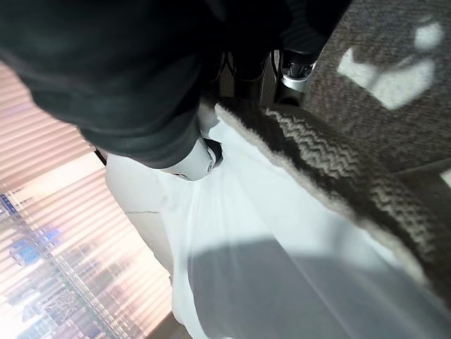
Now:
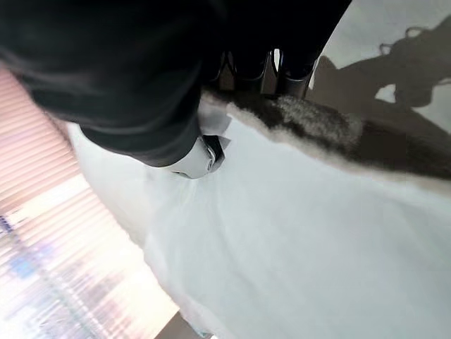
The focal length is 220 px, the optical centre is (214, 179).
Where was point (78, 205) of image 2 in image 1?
[85, 189]
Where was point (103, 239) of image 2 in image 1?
[110, 226]
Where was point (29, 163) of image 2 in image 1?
[32, 139]
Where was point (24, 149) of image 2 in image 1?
[27, 123]
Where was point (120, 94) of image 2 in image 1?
on the gripper
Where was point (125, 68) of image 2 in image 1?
on the gripper
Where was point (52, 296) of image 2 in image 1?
[58, 280]
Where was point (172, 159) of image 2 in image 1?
on the gripper
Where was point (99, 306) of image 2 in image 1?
[105, 292]
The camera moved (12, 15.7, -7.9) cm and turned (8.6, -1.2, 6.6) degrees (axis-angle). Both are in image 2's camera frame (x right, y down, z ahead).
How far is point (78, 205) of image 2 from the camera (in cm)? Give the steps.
Same point in image 1: (85, 189)
Lens distortion: small
Without the rotation = (85, 189) rotated by (-8.6, 1.2, -6.6) degrees = (92, 237)
Shift in y = 237 - 205 = 32 px
Pixels from centre = 237 - 179 = 58 px
Depth = (focal length * move down - pixels from centre * move ahead) / shift = (220 * 15.7 - 58 * (-7.9)) / 32 = (3454 - (-458.2)) / 32 = 3912.2 / 32 = 122.3 cm
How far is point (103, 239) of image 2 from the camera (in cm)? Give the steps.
Same point in image 1: (110, 226)
Lens distortion: small
Without the rotation = (110, 226) rotated by (-8.6, 1.2, -6.6) degrees = (119, 273)
Shift in y = 273 - 239 = 34 px
Pixels from centre = 273 - 179 = 94 px
Depth = (focal length * move down - pixels from centre * move ahead) / shift = (220 * 15.7 - 94 * (-7.9)) / 34 = (3454 - (-742.6)) / 34 = 4196.6 / 34 = 123.4 cm
